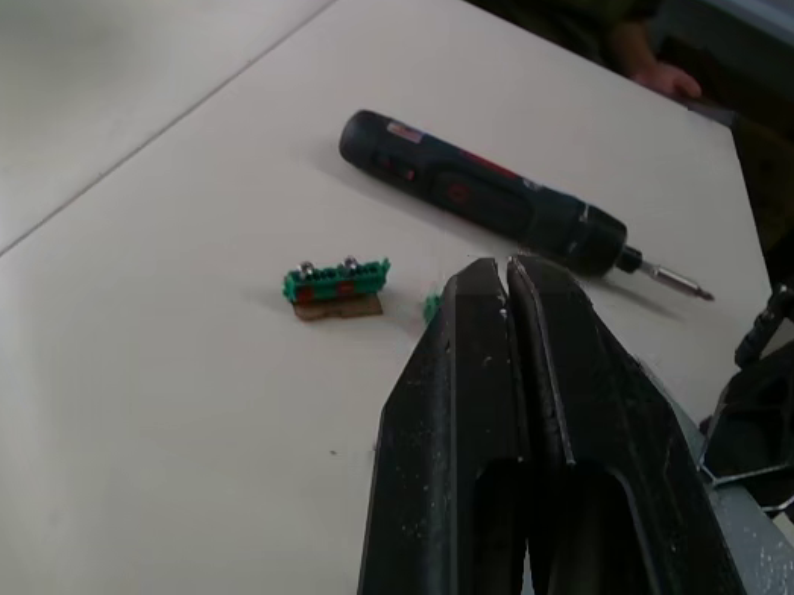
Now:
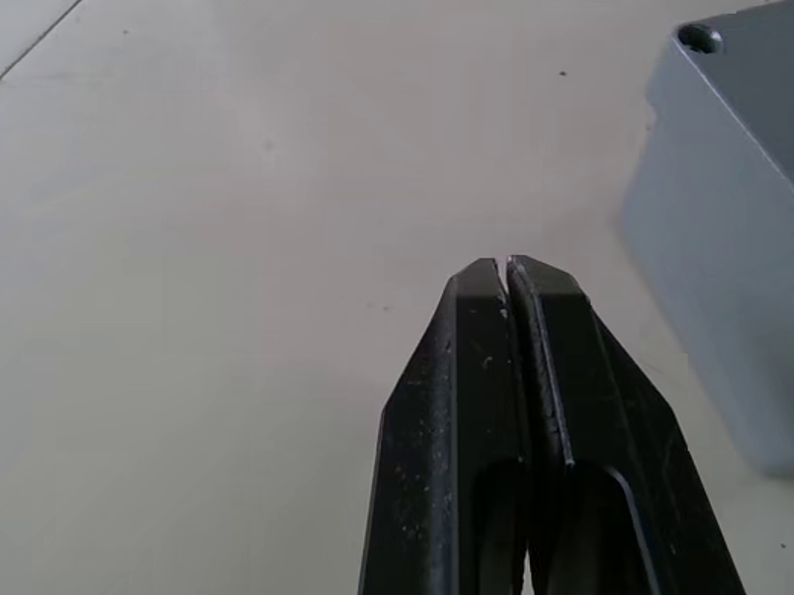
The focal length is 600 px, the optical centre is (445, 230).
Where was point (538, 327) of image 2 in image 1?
on the gripper
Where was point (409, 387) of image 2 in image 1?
on the gripper
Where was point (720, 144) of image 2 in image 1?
out of view
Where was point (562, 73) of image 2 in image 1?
[334, 453]
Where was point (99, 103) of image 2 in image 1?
out of view
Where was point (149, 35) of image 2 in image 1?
out of view
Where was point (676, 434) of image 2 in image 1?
on the gripper
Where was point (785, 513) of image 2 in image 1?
out of view
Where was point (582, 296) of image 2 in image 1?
on the gripper
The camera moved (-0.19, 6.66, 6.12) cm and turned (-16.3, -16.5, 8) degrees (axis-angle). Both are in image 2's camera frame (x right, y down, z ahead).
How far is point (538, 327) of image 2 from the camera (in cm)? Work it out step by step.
Match in image 1: it moves with the camera, so can't triangulate
Estimated depth ≈ 7.2 cm
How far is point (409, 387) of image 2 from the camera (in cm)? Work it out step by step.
Match in image 1: it moves with the camera, so can't triangulate
Estimated depth ≈ 6.7 cm
